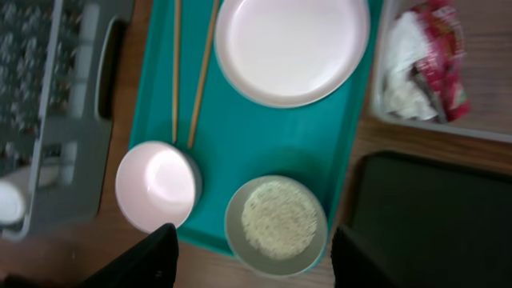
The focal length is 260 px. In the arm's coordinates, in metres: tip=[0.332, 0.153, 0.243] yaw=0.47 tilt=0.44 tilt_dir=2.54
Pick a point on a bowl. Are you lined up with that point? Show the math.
Bowl: at (158, 184)
Spot straight below the gripper: (296, 162)
Offset right in the picture: about -0.194 m
Offset up in the picture: about -0.037 m
Picture right, in the arm's axes = (cos(yaw), sin(yaw)) = (cos(0.47), sin(0.47)) = (0.892, 0.453)
Picture up, in the arm's axes = (-sin(yaw), cos(yaw)) = (-0.453, 0.892)
Move = offset right * picture right + offset up * picture up = -0.194 * (0.892, 0.453) + (-0.037) * (-0.453, 0.892) = (-0.156, -0.121) m
New position = tip + move = (0.332, 0.153) + (-0.156, -0.121) = (0.176, 0.032) m
Distance to move = sqrt((-0.156)^2 + (-0.121)^2) = 0.197 m
Lined up (within 0.02 m)? 0.197 >= 0.02, so no
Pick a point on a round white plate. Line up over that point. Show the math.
Round white plate: at (290, 42)
Spot straight below the gripper: (296, 162)
Offset right in the picture: about -0.010 m
Offset up in the picture: about 0.152 m
Picture right, in the arm's axes = (cos(yaw), sin(yaw)) = (cos(0.47), sin(0.47)) = (0.892, 0.453)
Picture up, in the arm's axes = (-sin(yaw), cos(yaw)) = (-0.453, 0.892)
Move = offset right * picture right + offset up * picture up = -0.010 * (0.892, 0.453) + 0.152 * (-0.453, 0.892) = (-0.078, 0.131) m
New position = tip + move = (0.332, 0.153) + (-0.078, 0.131) = (0.254, 0.284) m
Distance to move = sqrt((-0.078)^2 + 0.131^2) = 0.152 m
Lined up to begin with (within 0.02 m)? 0.152 >= 0.02, so no
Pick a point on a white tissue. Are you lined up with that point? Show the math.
White tissue: at (406, 100)
Spot straight below the gripper: (296, 162)
Offset right in the picture: about 0.117 m
Offset up in the picture: about 0.074 m
Picture right, in the arm's axes = (cos(yaw), sin(yaw)) = (cos(0.47), sin(0.47)) = (0.892, 0.453)
Picture up, in the arm's axes = (-sin(yaw), cos(yaw)) = (-0.453, 0.892)
Move = offset right * picture right + offset up * picture up = 0.117 * (0.892, 0.453) + 0.074 * (-0.453, 0.892) = (0.071, 0.119) m
New position = tip + move = (0.332, 0.153) + (0.071, 0.119) = (0.403, 0.272) m
Distance to move = sqrt(0.071^2 + 0.119^2) = 0.139 m
Lined up (within 0.02 m)? 0.139 >= 0.02, so no
